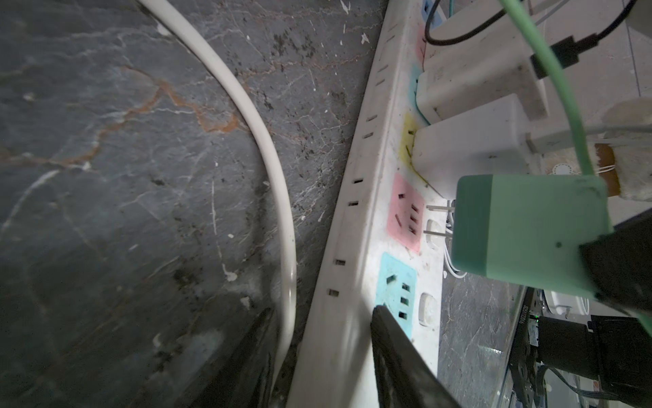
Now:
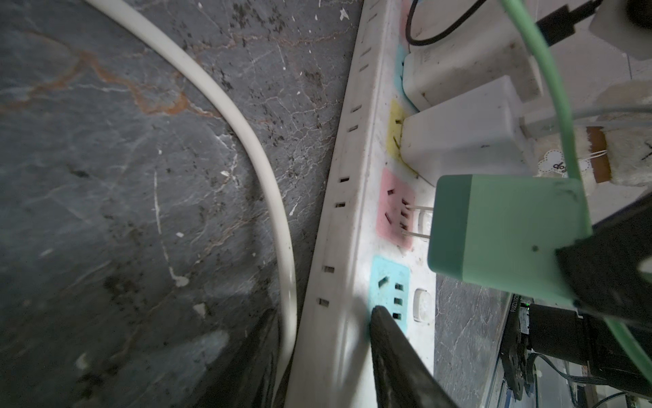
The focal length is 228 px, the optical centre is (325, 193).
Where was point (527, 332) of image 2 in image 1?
[536, 344]
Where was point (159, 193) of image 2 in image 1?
[215, 199]
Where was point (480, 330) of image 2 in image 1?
[489, 340]
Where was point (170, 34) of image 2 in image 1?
[225, 63]
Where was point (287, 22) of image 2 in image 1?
[317, 48]
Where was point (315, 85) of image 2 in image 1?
[340, 104]
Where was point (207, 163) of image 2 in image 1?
[253, 173]
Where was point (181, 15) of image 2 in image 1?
[233, 46]
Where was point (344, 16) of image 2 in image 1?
[365, 40]
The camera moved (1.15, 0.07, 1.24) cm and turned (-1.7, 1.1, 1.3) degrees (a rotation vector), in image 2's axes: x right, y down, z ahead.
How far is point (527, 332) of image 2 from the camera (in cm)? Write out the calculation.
Same point in image 1: (536, 344)
Lens distortion: small, but non-square pixels can throw off triangulation
Depth ≈ 33.6 cm
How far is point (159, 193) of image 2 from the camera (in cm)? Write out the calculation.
Same point in image 1: (215, 199)
Lens distortion: small
Without the rotation = (215, 199) rotated by (1.7, -1.1, -1.3) degrees = (210, 195)
Shift in x = 210 - 159 = 51 px
Pixels from centre = 210 - 325 = -115 px
Depth = (focal length · move right - pixels from centre · move ahead) / shift = (228 · 1.15 - (-115) · 1.24) / 51 = (262.2 - (-142.6)) / 51 = 404.8 / 51 = 7.9 cm
